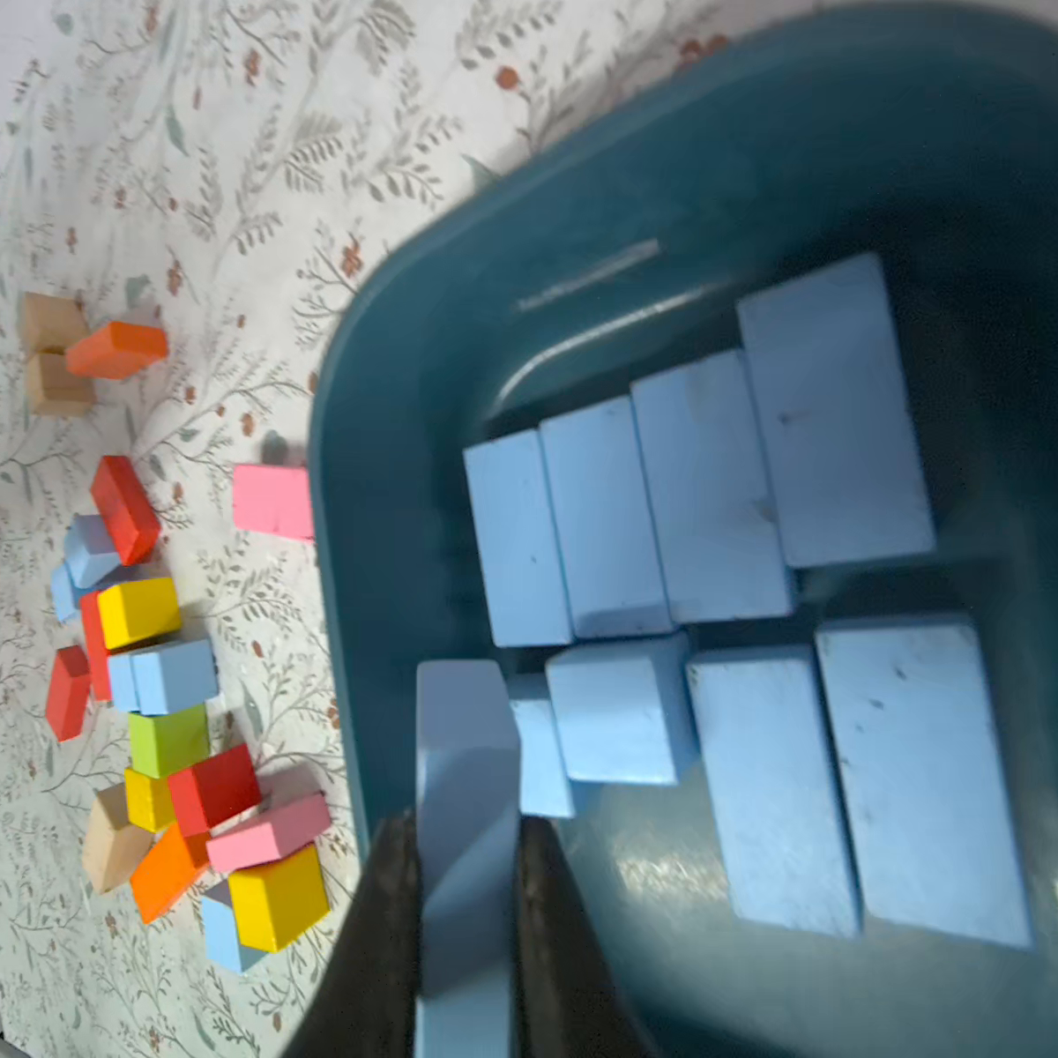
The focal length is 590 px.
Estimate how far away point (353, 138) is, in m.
0.238
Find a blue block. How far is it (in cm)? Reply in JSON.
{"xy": [465, 733], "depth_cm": 8.8}
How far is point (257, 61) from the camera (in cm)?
27.1
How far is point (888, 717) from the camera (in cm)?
12.7
